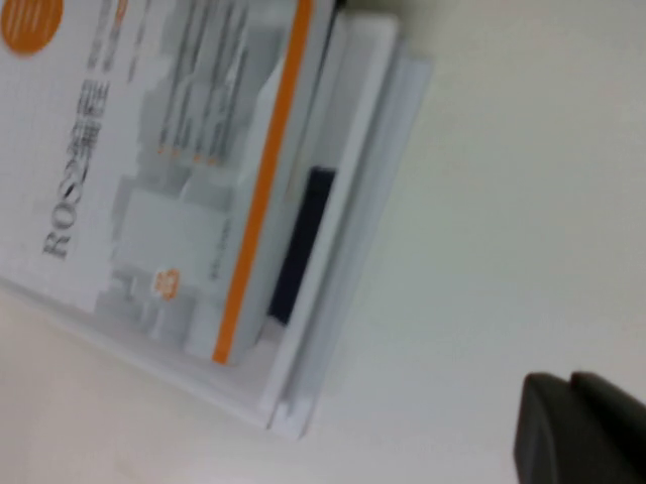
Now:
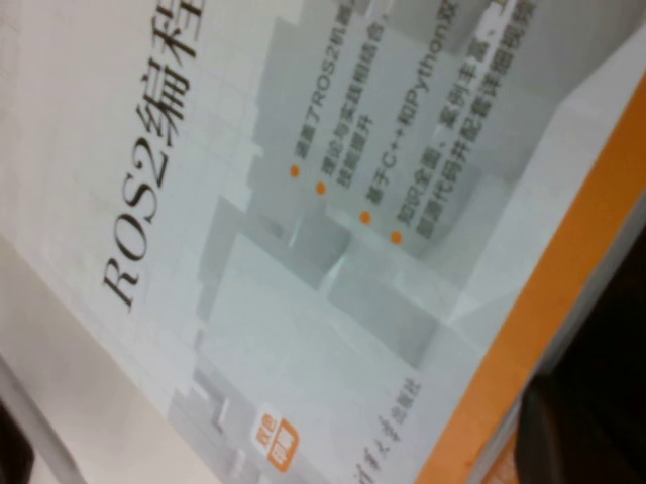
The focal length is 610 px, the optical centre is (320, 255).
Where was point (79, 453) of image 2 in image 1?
out of view
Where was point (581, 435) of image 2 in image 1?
on the gripper
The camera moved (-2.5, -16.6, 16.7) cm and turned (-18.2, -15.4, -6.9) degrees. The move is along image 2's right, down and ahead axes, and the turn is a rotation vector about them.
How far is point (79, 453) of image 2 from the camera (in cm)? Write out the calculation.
Match in image 1: out of view, so can't triangulate
Depth ≈ 34.3 cm
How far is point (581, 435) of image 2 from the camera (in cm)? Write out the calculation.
Match in image 1: it moves with the camera, so can't triangulate
Depth ≈ 9.0 cm
